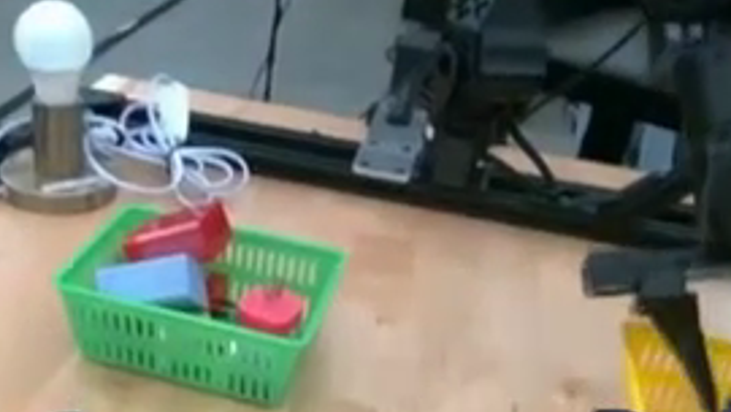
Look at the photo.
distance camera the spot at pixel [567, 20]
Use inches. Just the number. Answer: 42.9
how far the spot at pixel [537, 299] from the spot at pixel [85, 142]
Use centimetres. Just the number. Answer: 37.2
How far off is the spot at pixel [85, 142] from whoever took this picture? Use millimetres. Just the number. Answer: 693
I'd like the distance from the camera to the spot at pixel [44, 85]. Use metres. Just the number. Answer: 0.652
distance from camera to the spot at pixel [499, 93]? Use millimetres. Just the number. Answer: 741
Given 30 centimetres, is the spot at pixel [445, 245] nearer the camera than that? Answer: No
